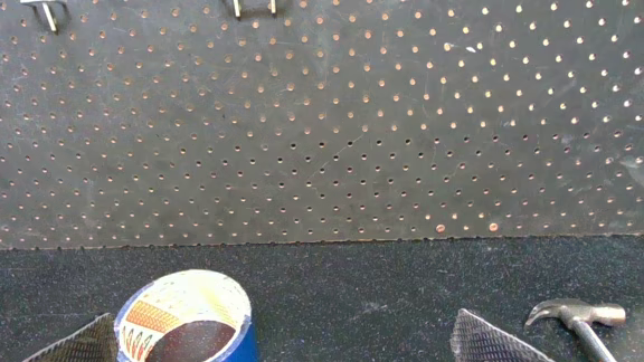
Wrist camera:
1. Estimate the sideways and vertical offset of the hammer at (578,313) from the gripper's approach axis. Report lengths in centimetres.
It's 21.0 cm to the right and 11.9 cm down in the gripper's frame.
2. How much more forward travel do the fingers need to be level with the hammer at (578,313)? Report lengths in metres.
I'd say 0.124 m.
